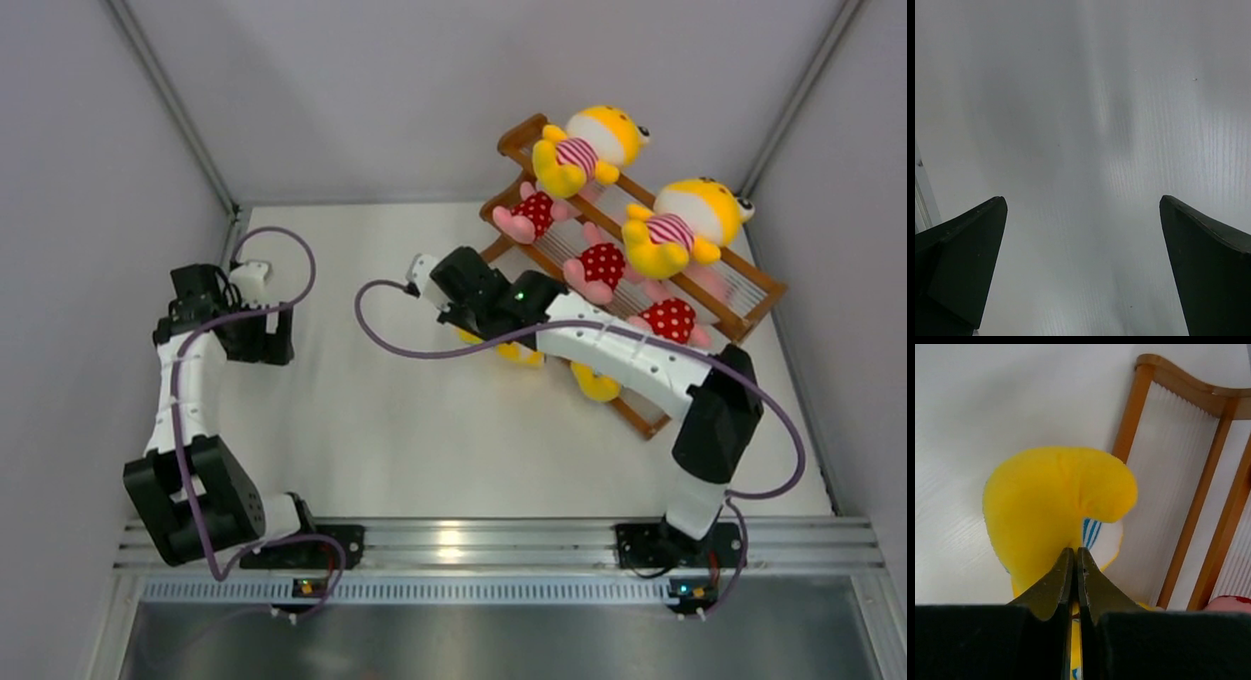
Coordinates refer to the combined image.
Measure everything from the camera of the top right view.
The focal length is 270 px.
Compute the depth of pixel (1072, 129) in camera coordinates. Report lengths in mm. 256 mm.
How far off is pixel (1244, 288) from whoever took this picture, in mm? The depth is 71 mm.
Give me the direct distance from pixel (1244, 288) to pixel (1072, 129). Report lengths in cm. I get 20 cm.
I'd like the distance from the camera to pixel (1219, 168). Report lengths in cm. It's 27 cm away.
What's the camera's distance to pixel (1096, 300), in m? Looks like 0.31 m.
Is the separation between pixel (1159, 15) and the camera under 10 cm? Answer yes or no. No
